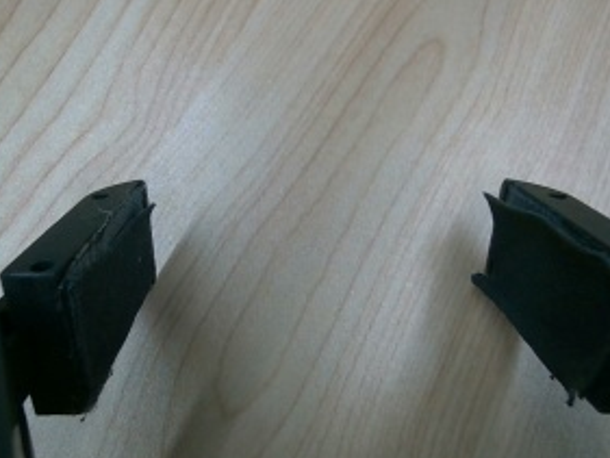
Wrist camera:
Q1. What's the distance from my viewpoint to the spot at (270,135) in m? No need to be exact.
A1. 0.12 metres.

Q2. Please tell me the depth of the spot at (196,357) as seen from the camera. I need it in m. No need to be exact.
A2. 0.10 metres.

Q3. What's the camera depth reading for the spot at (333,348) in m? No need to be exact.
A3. The depth is 0.10 metres.

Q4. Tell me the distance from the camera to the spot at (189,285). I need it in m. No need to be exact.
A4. 0.11 metres or so.

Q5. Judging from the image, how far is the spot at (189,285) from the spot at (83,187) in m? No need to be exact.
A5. I get 0.04 metres.

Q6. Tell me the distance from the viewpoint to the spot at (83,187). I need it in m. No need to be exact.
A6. Maybe 0.11 metres.

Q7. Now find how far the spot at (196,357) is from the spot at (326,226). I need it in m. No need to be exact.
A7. I'd say 0.04 metres.

